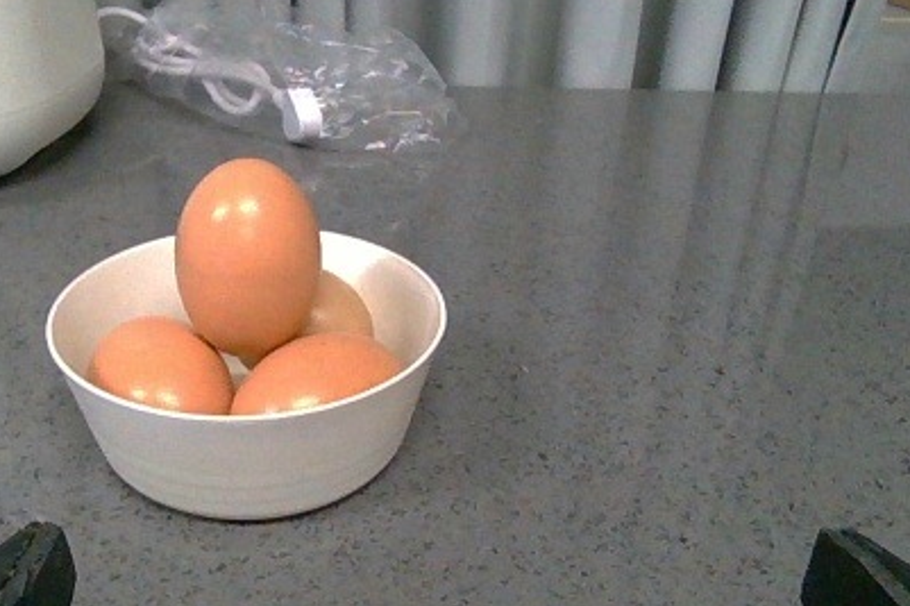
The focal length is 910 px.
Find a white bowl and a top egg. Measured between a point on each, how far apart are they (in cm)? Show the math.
White bowl: pixel (264, 464), depth ≈ 23.4 cm
Top egg: pixel (248, 237), depth ≈ 25.1 cm
Offset across the image ≈ 6.1 cm
Depth offset = 25.1 − 23.4 = 1.7 cm
Distance = √(offset across the image² + depth offset²) = √(6.1² + 1.7²) = 6.3 cm
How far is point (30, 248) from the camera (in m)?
0.416
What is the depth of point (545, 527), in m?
0.256
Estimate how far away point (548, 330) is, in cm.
35.7
